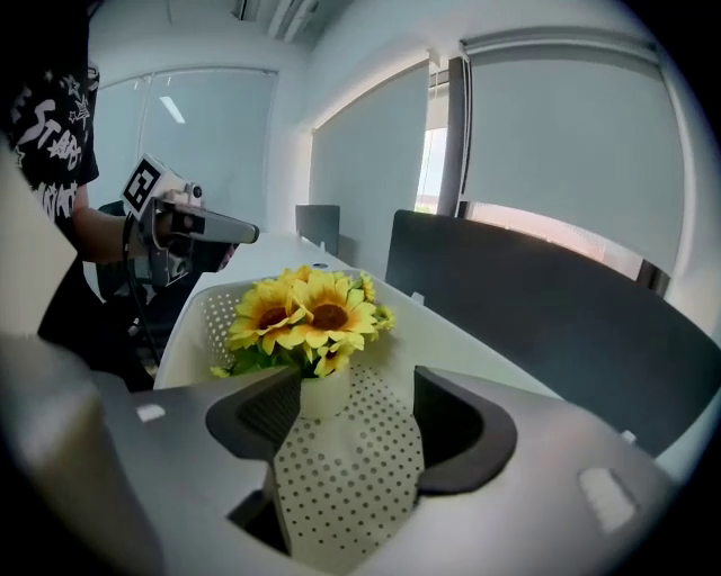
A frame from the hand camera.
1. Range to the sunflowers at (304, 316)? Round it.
~13 cm.
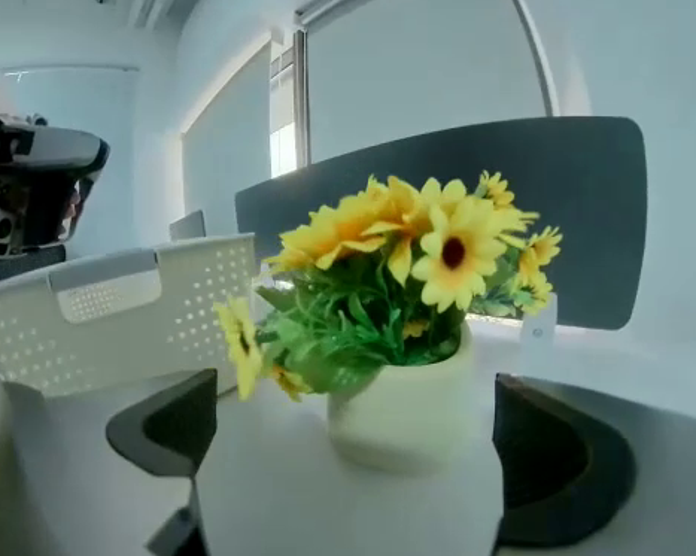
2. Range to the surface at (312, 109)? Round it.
~66 cm.
